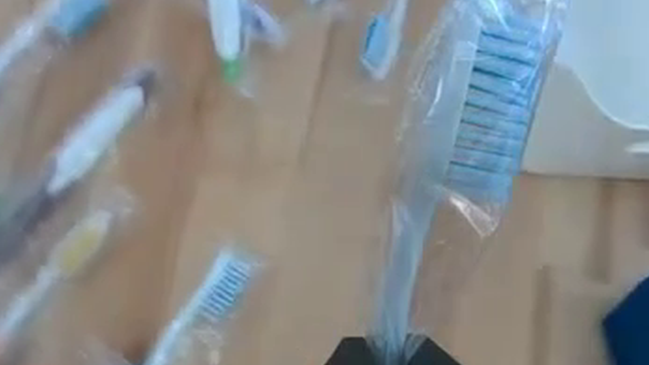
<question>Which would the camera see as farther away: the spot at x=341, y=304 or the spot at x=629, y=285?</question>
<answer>spot at x=629, y=285</answer>
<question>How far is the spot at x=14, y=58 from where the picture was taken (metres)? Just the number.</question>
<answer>0.276</answer>
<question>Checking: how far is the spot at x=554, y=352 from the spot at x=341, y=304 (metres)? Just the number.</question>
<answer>0.117</answer>
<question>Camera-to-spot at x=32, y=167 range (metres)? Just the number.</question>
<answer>0.263</answer>
